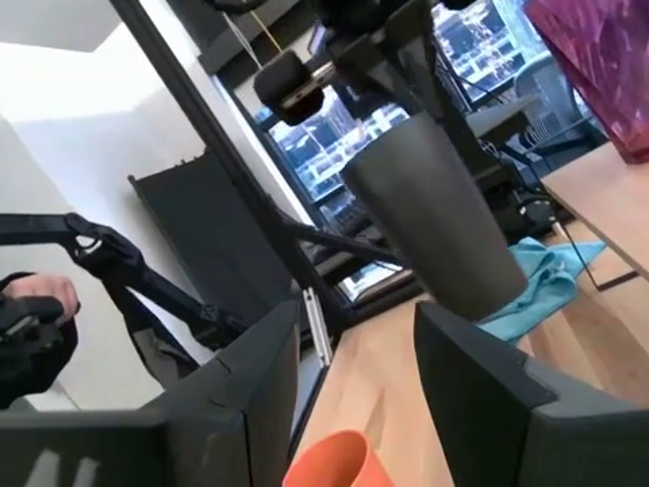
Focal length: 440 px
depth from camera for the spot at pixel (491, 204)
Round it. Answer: 0.72 meters
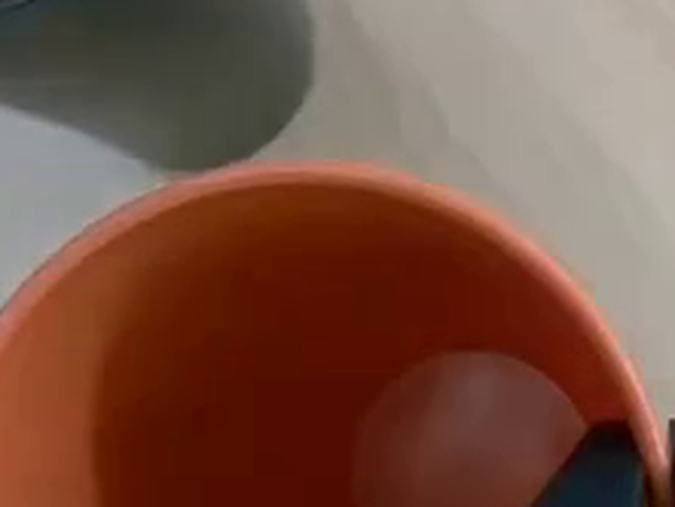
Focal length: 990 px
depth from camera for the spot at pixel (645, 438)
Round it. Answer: 0.09 meters
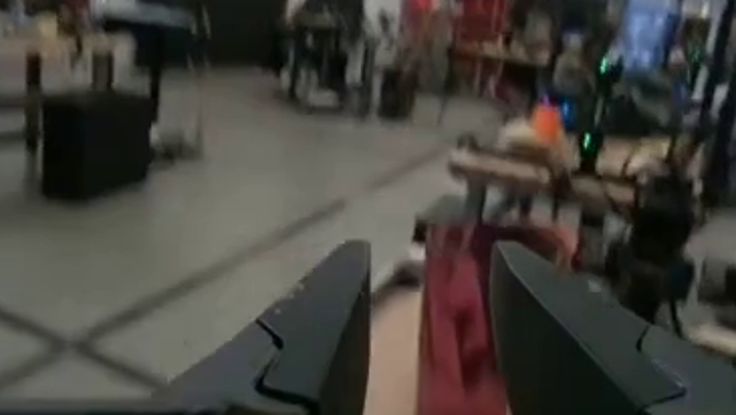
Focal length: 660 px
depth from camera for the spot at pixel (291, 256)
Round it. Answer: 3.39 meters
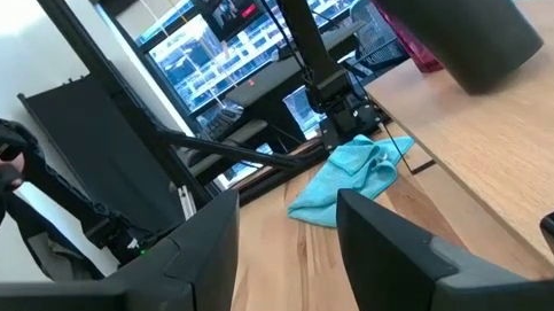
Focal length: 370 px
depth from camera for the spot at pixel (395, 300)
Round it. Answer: 0.07 meters
